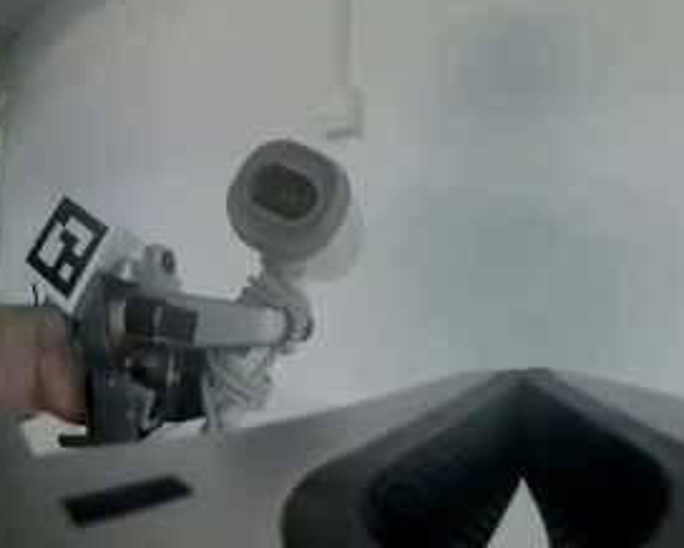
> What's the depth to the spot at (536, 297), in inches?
Measured from the camera, the spot at (536, 297) is 22.4 in away.
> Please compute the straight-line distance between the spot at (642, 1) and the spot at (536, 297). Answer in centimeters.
The distance of the spot at (642, 1) from the spot at (536, 297) is about 55.3 cm.
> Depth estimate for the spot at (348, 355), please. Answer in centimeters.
In this image, the depth of the spot at (348, 355) is roughly 80.1 cm.
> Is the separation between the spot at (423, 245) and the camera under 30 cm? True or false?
False
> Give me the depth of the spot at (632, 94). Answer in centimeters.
Measured from the camera, the spot at (632, 94) is 42.0 cm away.
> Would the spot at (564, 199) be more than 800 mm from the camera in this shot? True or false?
False
